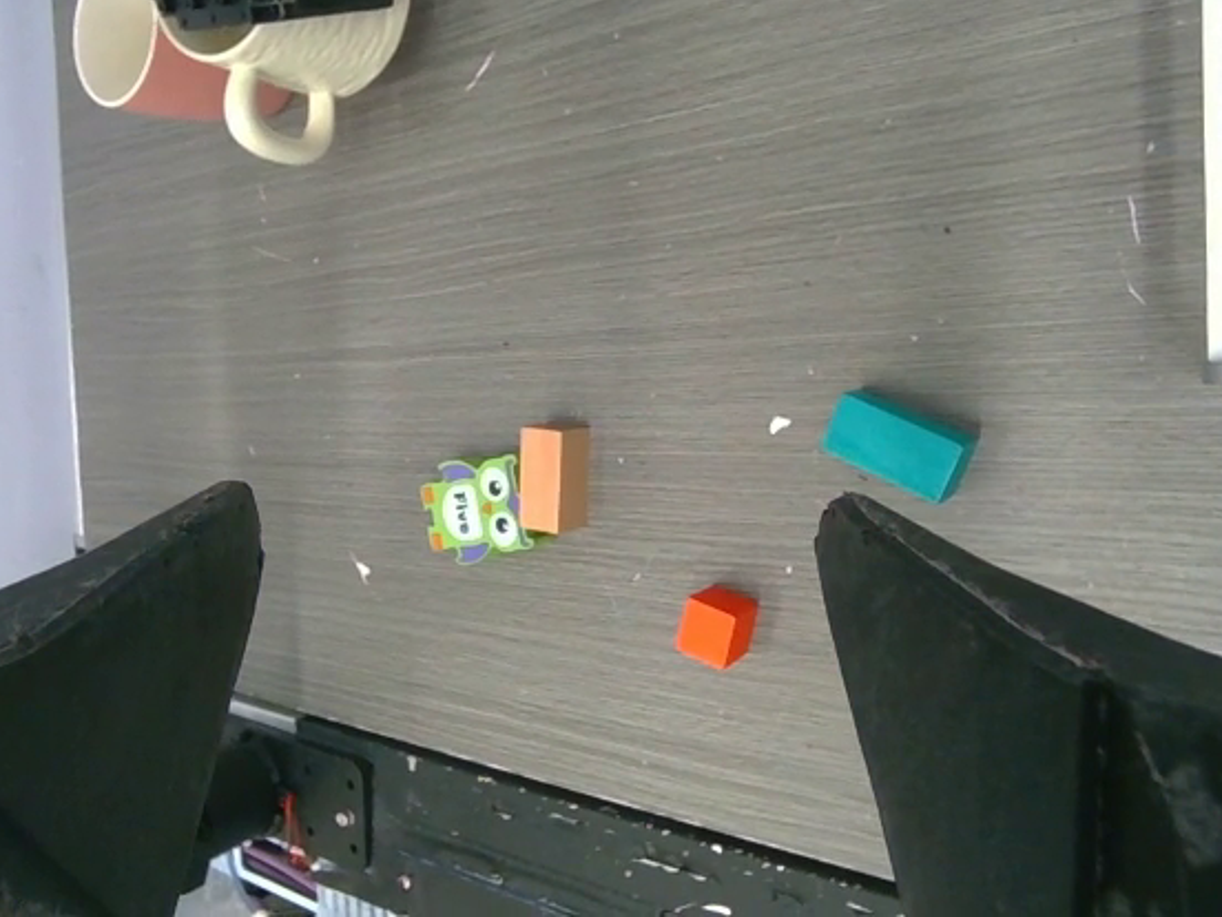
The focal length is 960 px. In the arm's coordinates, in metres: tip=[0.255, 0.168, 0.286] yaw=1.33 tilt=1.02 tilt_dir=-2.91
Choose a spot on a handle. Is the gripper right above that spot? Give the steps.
Handle: at (288, 151)
Where the gripper would land: (947, 437)
Gap right in the image ≈ -0.300 m
Gap up in the image ≈ 0.134 m
Image right, in the arm's axes = (cos(yaw), sin(yaw)) = (cos(1.33), sin(1.33)) = (0.238, 0.971)
Image up, in the arm's axes = (-sin(yaw), cos(yaw)) = (-0.971, 0.238)
Move = gap right × image right + gap up × image up = -0.300 × (0.238, 0.971) + 0.134 × (-0.971, 0.238) = (-0.202, -0.259) m
Target = tip + move = (0.255, 0.168) + (-0.202, -0.259) = (0.053, -0.091) m
Distance to move = √((-0.202)² + (-0.259)²) = 0.328 m
Lined up (within 0.02 m)? 0.328 ≥ 0.02, so no
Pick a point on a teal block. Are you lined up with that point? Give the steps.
Teal block: at (895, 441)
Where the gripper would land: (947, 437)
Gap right in the image ≈ -0.019 m
Gap up in the image ≈ -0.003 m
Image right, in the arm's axes = (cos(yaw), sin(yaw)) = (cos(1.33), sin(1.33)) = (0.238, 0.971)
Image up, in the arm's axes = (-sin(yaw), cos(yaw)) = (-0.971, 0.238)
Move = gap right × image right + gap up × image up = -0.019 × (0.238, 0.971) + (-0.003) × (-0.971, 0.238) = (-0.002, -0.019) m
Target = tip + move = (0.255, 0.168) + (-0.002, -0.019) = (0.253, 0.149) m
Distance to move = √((-0.002)² + (-0.019)²) = 0.019 m
Lined up (within 0.02 m)? 0.019 < 0.02, so yes
